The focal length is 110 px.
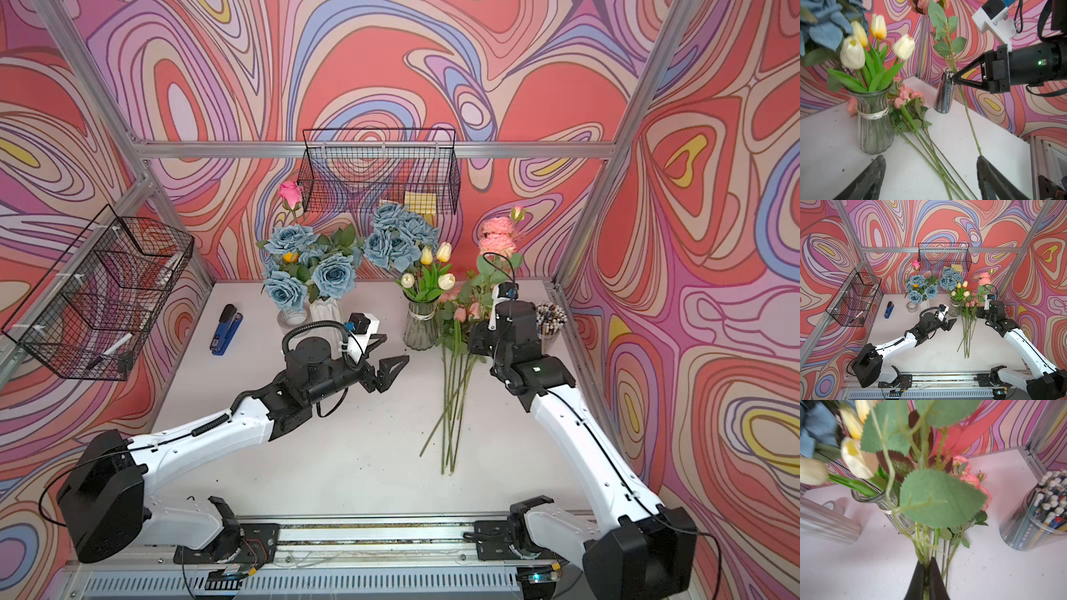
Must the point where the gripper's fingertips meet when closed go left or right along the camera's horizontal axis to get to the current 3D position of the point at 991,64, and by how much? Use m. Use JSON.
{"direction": "right", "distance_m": 0.099}

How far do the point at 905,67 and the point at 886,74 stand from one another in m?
0.52

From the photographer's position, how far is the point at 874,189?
0.08m

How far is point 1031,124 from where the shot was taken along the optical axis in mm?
552

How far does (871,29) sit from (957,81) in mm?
207

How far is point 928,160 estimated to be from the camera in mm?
354

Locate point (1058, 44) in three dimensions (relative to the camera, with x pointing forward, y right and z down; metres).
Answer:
(0.159, 0.172, -0.072)

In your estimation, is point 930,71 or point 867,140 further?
point 930,71

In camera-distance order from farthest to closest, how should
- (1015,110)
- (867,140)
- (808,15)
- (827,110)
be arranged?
(1015,110)
(827,110)
(867,140)
(808,15)

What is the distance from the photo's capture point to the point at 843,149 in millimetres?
326

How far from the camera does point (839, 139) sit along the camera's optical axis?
0.34 meters

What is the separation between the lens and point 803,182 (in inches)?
9.96

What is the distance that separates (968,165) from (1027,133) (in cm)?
40.4

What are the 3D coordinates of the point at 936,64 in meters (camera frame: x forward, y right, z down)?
(0.724, 0.016, -0.215)

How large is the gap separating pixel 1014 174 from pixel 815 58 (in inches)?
23.08

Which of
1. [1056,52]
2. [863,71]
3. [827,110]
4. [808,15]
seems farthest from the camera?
[827,110]

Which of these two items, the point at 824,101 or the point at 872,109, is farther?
the point at 824,101

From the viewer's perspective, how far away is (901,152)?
1.176ft

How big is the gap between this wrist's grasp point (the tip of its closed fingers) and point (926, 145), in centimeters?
30.7

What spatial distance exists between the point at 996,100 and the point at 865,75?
1.977 ft

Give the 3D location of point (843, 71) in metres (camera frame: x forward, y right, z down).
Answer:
(0.194, -0.163, -0.049)

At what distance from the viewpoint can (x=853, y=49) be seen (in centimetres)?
14.3

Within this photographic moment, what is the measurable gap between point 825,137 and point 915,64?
1.943ft

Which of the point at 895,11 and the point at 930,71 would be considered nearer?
the point at 895,11

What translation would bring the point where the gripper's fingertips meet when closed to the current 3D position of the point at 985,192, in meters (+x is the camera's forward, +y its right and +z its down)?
(-0.016, 0.039, 0.010)

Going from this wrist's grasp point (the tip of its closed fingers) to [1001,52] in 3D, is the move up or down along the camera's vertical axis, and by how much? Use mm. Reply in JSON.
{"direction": "up", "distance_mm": 117}

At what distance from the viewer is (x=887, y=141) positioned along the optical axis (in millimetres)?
328
